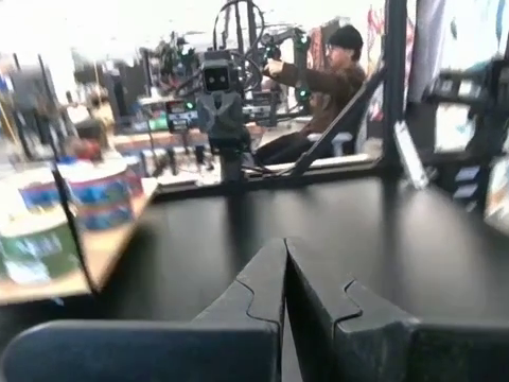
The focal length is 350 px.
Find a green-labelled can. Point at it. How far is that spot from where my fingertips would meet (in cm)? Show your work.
Where the fingertips would meet: at (287, 254), depth ≈ 11.0 cm
Green-labelled can: at (35, 238), depth ≈ 36.2 cm
Forward = object depth - fingertip depth = 36.2 - 11.0 = 25.2 cm
Right of the fingertips ≈ -24.4 cm
Down from the fingertips ≈ 2.7 cm
Total distance = sqrt(forward^2 + right^2 + down^2) = sqrt(25.2^2 + (-24.4)^2 + 2.7^2) = 35.2 cm
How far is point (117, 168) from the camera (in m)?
0.508
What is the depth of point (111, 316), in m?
0.384
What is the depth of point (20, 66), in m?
3.758
